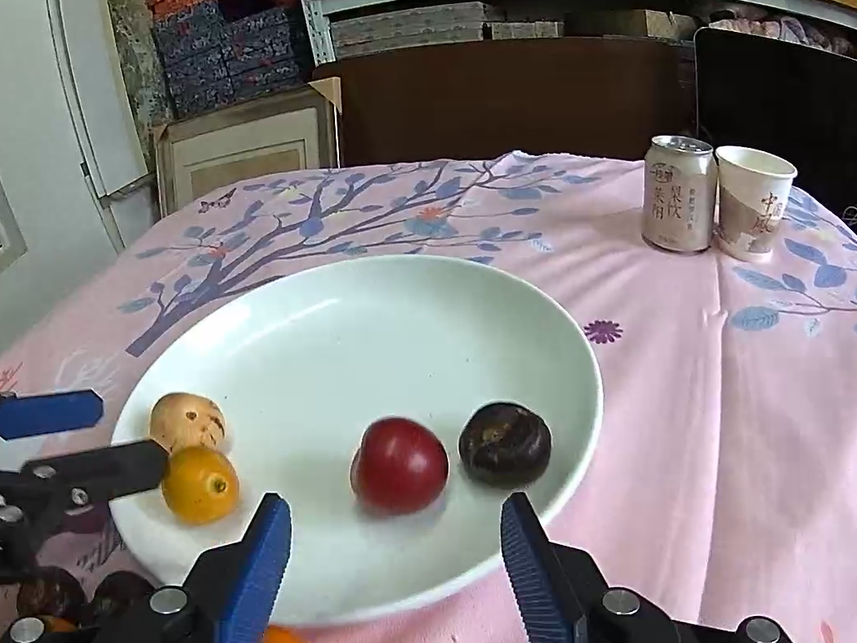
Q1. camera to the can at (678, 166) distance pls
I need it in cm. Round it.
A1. Its depth is about 33 centimeters.

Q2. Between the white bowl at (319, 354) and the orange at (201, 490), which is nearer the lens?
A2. It's the orange.

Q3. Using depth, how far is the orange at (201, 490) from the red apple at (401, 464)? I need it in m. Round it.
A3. Close to 0.09 meters.

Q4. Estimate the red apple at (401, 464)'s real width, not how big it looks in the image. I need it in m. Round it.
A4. roughly 0.04 meters

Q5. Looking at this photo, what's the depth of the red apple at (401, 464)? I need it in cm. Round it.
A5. I'd estimate 20 centimeters.

